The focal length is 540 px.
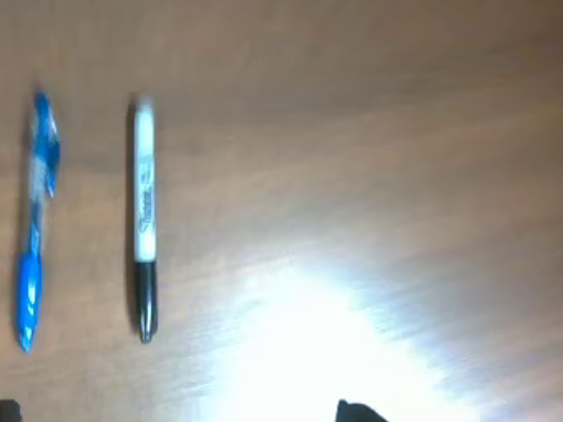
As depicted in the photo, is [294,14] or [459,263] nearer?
[294,14]

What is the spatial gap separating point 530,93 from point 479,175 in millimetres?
67

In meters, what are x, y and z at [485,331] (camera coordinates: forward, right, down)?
(0.413, 0.143, 0.086)

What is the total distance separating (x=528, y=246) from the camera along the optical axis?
420 millimetres

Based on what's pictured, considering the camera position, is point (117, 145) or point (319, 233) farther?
point (319, 233)

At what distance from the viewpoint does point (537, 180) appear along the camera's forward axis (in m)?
0.42

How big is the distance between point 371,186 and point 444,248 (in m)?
0.07

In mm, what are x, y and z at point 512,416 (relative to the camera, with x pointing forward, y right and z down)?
(430, 168, 153)

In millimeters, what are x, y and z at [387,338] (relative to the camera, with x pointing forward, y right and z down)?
(383, 70, 87)

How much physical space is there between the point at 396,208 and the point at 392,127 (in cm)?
5.3

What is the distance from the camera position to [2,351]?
0.28 meters

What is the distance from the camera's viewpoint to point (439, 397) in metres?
0.40

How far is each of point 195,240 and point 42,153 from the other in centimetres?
10.3

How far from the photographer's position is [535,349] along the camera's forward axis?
0.43m

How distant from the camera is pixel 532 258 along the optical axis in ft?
1.39

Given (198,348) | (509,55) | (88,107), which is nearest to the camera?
(88,107)

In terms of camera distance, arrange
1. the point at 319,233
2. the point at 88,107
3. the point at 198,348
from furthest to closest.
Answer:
the point at 319,233 > the point at 198,348 > the point at 88,107

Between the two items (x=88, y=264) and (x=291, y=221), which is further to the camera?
(x=291, y=221)

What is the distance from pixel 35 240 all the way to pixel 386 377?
251 millimetres

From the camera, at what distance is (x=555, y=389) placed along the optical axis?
1.452ft

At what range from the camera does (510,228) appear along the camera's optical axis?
0.41m

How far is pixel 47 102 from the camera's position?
28.2 cm

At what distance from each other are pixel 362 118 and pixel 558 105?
0.498 ft
